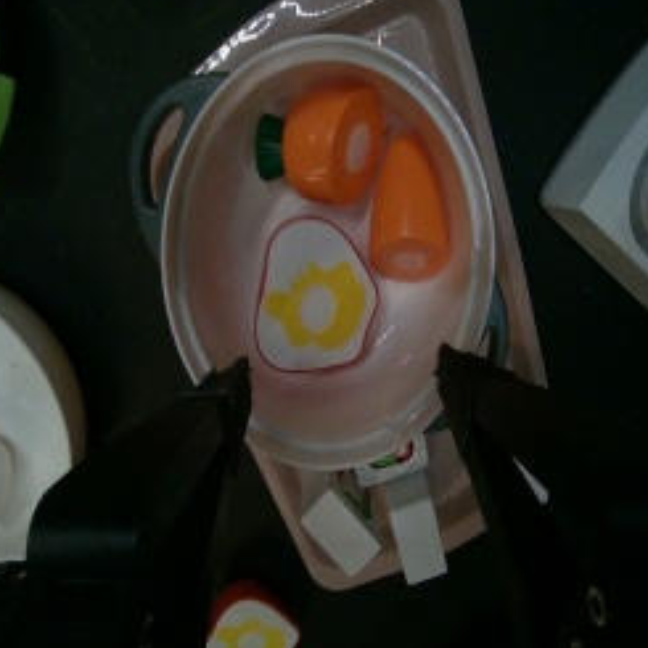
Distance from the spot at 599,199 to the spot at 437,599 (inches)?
That's roughly 7.6 inches.

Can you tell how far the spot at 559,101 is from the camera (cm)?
I'd say 19.5 centimetres.

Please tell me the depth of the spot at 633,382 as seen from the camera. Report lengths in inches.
About 9.0 inches.

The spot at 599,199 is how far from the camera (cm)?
I'd say 17.9 centimetres.

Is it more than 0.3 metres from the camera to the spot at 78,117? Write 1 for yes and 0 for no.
0

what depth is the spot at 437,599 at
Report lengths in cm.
25.9 centimetres, roughly.

